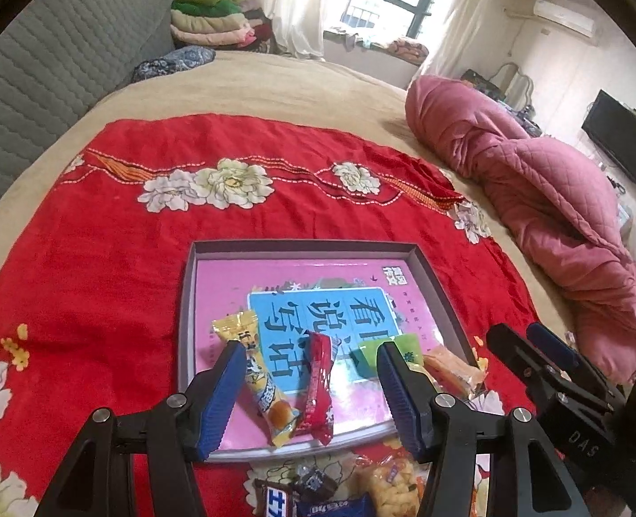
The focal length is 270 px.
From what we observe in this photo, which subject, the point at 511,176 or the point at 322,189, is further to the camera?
the point at 511,176

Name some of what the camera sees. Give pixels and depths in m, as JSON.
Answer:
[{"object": "red bar", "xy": [320, 393], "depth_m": 0.208}, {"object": "pink quilt", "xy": [542, 184], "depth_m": 0.492}, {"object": "yellow cracker pack", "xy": [393, 491], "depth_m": 0.161}, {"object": "yellow snack pack", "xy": [260, 380], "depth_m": 0.197}, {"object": "orange packet", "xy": [451, 371], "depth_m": 0.247}, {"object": "green packet", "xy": [411, 346], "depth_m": 0.279}]

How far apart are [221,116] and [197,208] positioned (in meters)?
0.295

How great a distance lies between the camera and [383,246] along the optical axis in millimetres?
361

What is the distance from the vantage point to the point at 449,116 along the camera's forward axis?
618mm

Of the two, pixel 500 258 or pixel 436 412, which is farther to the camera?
pixel 500 258

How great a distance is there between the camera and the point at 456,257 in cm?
42.7

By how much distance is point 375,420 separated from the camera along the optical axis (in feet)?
0.738

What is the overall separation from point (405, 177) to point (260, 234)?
337 mm

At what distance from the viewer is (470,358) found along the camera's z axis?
0.268 m

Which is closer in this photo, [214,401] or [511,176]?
[214,401]

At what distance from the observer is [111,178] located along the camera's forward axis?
335 millimetres

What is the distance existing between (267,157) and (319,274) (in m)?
0.259

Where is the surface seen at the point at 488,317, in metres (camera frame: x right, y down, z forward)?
(0.262, 0.087, 0.356)

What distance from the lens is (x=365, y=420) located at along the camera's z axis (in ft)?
0.732

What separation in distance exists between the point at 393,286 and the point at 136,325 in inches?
11.90

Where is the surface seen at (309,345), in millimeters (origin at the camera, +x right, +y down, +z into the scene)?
(-8, 80, 246)

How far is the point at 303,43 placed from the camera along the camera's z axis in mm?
1863
